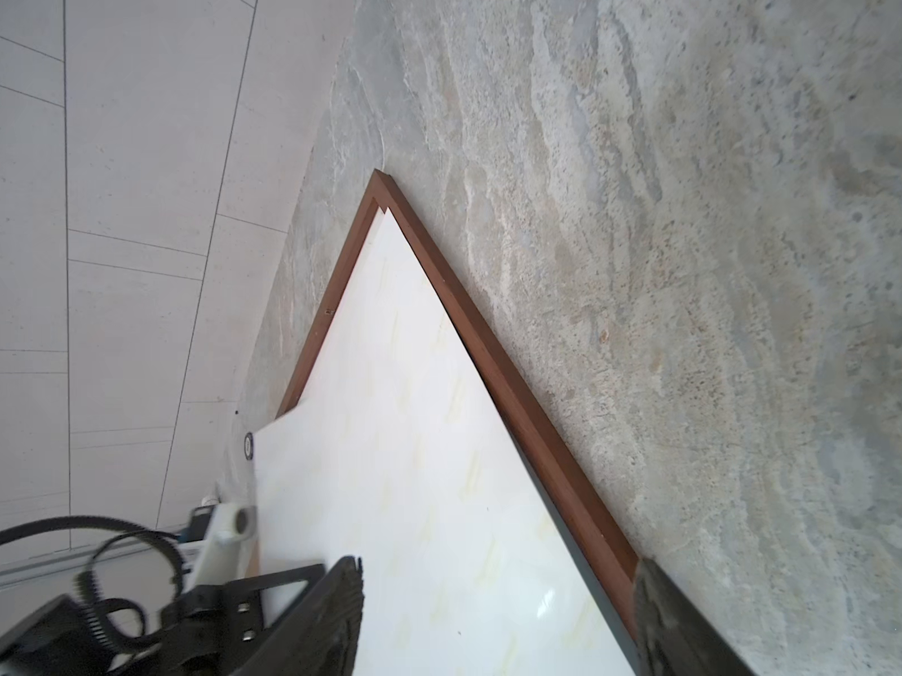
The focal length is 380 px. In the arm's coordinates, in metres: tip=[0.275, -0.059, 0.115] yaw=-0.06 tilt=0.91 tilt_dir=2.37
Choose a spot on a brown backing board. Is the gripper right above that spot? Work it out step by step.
Brown backing board: pixel (585, 515)
Spot straight below the gripper: (658, 497)
Offset right in the image ≈ -0.033 m
Offset up in the image ≈ -0.012 m
Image right, in the arm's axes = (cos(yaw), sin(yaw)) = (cos(-0.06), sin(-0.06)) = (0.998, -0.060)
Image up, in the arm's axes = (-sin(yaw), cos(yaw)) = (0.060, 0.998)
Move = offset right · image right + offset up · image up = -0.033 · (0.998, -0.060) + (-0.012) · (0.060, 0.998) = (-0.034, -0.010) m
New position = tip + move = (0.275, -0.059) + (-0.034, -0.010) = (0.241, -0.069) m
Length of the move = √((-0.034)² + (-0.010)²) = 0.035 m
Lined up (within 0.02 m)? 0.035 ≥ 0.02, so no
